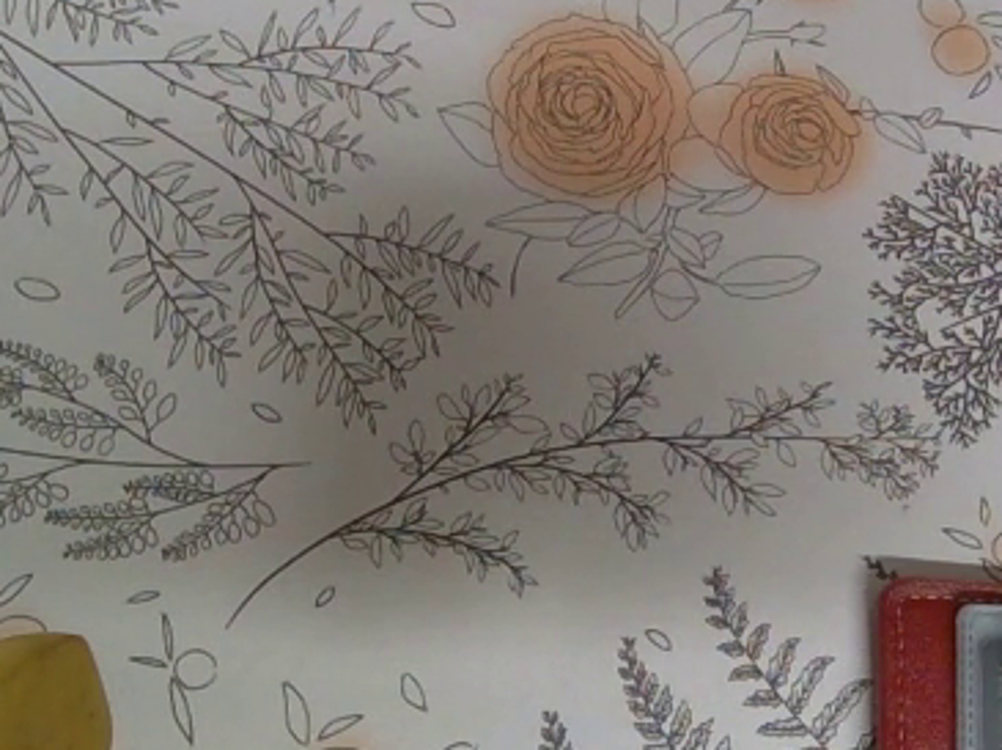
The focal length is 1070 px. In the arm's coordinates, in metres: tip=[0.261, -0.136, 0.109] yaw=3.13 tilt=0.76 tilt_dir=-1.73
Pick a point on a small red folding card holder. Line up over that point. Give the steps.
Small red folding card holder: at (918, 611)
Where the gripper would land: (553, 643)
Error right in the image ≈ 0.064 m
Error up in the image ≈ 0.006 m
Image right, in the arm's axes = (cos(yaw), sin(yaw)) = (cos(3.13), sin(3.13)) = (-1.000, 0.012)
Image up, in the arm's axes = (-sin(yaw), cos(yaw)) = (-0.012, -1.000)
Move = error right × image right + error up × image up = 0.064 × (-1.000, 0.012) + 0.006 × (-0.012, -1.000) = (-0.064, -0.005) m
Goal = tip + move = (0.261, -0.136) + (-0.064, -0.005) = (0.197, -0.141) m
Distance to move = √((-0.064)² + (-0.005)²) = 0.064 m
Already lined up (within 0.02 m)? 0.064 ≥ 0.02, so no
